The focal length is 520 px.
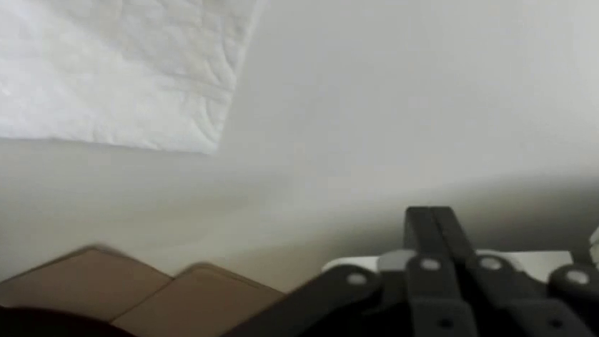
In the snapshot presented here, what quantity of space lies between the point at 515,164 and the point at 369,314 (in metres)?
0.099

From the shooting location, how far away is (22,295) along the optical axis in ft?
0.943

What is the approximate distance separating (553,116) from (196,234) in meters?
0.152

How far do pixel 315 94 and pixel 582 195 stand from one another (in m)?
0.115

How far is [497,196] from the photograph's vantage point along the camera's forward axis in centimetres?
20.1

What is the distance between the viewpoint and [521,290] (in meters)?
0.111

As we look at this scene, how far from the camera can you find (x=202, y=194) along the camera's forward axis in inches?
8.32

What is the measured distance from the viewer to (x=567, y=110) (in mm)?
164

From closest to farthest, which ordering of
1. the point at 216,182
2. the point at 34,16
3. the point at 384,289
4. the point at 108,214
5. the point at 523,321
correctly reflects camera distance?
the point at 523,321, the point at 384,289, the point at 34,16, the point at 216,182, the point at 108,214

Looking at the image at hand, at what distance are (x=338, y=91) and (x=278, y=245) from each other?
9.7 centimetres

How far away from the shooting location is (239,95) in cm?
16.8

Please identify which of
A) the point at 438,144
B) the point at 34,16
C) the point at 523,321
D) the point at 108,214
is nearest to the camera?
the point at 523,321

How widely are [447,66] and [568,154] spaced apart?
0.063 meters

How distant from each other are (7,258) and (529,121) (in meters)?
0.241

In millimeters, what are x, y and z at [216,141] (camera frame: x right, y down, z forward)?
(-28, -9, 184)

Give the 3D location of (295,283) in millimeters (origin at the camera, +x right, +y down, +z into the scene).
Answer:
(-2, 59, 267)

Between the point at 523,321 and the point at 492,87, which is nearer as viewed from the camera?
the point at 523,321

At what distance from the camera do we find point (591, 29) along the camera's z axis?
14.0 cm

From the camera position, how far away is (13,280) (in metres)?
0.275

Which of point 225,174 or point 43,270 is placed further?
point 43,270

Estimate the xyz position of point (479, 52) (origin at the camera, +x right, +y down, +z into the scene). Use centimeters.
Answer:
(5.2, -3.3, 14.9)

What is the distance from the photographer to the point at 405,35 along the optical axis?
5.76 inches

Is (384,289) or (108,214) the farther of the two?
(108,214)
